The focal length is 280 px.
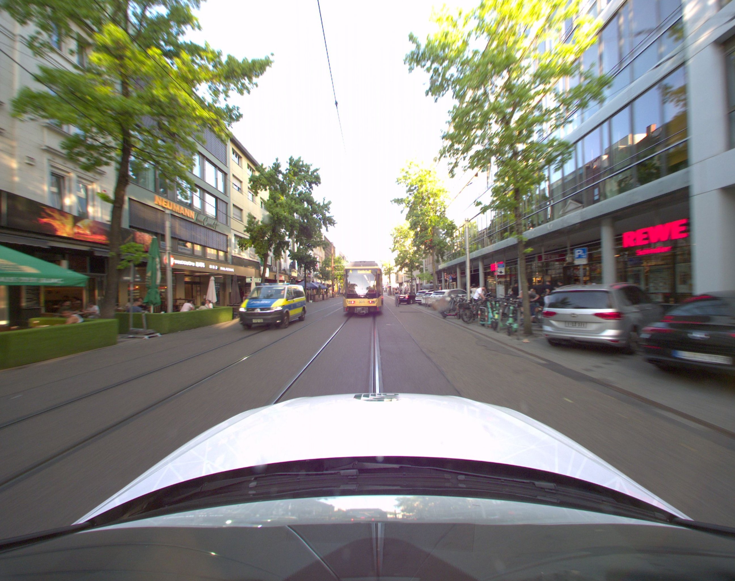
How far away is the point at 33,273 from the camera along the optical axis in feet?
22.3

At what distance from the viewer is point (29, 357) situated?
678 cm

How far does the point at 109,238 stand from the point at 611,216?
21.0 metres

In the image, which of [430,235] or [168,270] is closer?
[168,270]

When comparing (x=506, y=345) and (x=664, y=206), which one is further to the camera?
(x=664, y=206)

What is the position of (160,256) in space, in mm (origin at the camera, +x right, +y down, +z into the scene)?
(-9903, -1502, 12817)

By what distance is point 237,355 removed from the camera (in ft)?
22.9

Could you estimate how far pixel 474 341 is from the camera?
27.6 feet

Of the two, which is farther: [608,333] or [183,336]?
[183,336]

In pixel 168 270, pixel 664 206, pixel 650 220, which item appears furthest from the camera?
pixel 168 270

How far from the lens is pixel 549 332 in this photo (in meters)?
7.10

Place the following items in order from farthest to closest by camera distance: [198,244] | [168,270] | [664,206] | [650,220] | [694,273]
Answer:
1. [198,244]
2. [168,270]
3. [650,220]
4. [664,206]
5. [694,273]

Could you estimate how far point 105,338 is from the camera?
344 inches

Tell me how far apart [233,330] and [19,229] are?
24.0ft

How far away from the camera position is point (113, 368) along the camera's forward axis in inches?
238

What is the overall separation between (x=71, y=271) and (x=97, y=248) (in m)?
5.17

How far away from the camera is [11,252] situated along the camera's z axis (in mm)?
6925

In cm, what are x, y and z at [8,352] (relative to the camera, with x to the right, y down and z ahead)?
(-846, 145, 639)

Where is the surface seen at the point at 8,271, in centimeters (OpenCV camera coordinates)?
(-838, -39, 632)

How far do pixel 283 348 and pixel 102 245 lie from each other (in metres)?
10.8

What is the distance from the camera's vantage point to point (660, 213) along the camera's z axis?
997 cm

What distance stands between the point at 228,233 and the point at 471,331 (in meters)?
24.4

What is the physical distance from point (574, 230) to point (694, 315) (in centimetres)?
1019
